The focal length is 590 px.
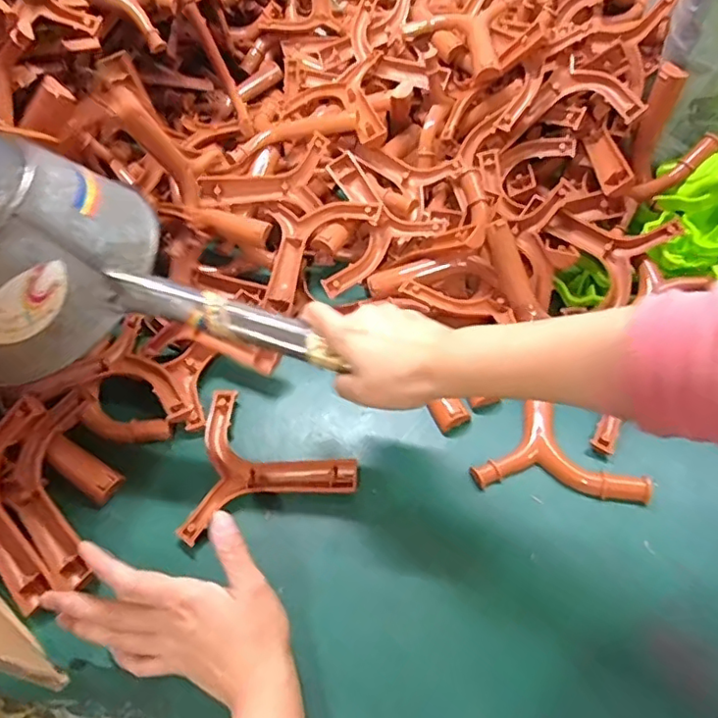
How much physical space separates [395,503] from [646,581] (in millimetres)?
192

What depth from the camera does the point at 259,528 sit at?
472mm

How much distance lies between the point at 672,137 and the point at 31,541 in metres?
0.715

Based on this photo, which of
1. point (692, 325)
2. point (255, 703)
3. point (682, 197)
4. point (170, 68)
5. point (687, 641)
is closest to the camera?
point (692, 325)

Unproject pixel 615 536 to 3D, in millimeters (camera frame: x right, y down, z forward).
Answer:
(197, 136, 451)

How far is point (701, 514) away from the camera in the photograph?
0.457 metres

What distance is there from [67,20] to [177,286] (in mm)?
320

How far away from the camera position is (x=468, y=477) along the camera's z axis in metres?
0.487

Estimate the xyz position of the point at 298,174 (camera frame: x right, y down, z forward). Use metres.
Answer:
(-0.063, -0.195, 0.614)

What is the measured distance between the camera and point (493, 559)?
0.444 metres

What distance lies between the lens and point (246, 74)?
757 mm

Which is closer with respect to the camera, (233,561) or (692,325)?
(692,325)

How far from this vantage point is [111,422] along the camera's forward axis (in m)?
0.530

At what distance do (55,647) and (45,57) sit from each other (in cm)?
54.6

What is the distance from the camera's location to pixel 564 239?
1.869ft

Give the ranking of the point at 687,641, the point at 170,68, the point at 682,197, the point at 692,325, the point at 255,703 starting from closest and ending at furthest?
the point at 692,325 → the point at 255,703 → the point at 687,641 → the point at 682,197 → the point at 170,68

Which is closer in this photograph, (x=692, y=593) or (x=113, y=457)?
(x=692, y=593)

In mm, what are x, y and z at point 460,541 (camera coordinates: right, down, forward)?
(78, 140, 453)

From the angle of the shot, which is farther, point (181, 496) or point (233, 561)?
point (181, 496)

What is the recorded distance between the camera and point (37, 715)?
40.6 centimetres

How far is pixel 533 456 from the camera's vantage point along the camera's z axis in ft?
1.600

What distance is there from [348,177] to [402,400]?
307 mm
